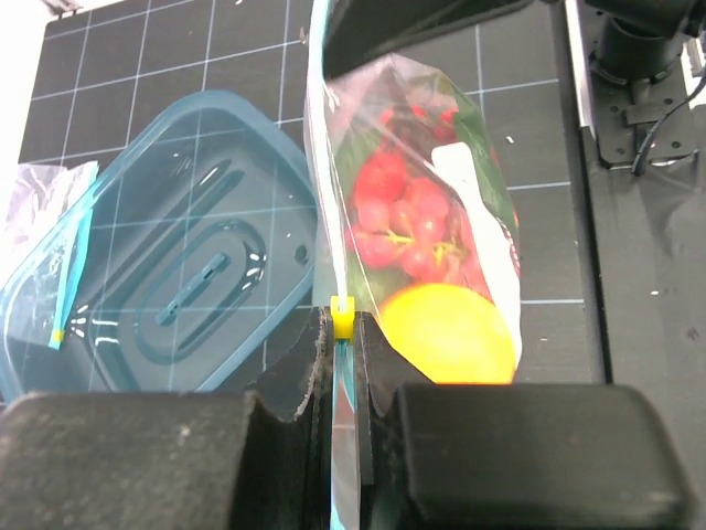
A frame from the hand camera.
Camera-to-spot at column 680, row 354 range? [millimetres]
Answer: 323 millimeters.
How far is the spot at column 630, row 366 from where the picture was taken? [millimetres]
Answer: 331 millimeters.
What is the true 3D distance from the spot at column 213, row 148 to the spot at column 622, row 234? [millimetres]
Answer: 429 millimeters.
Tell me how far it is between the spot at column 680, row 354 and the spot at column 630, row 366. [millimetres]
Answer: 35 millimeters.
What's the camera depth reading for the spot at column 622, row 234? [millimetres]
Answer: 355 millimeters.
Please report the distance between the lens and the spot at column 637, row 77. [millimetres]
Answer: 360 millimeters.
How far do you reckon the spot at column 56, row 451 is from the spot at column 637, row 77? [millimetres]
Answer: 453 millimeters.
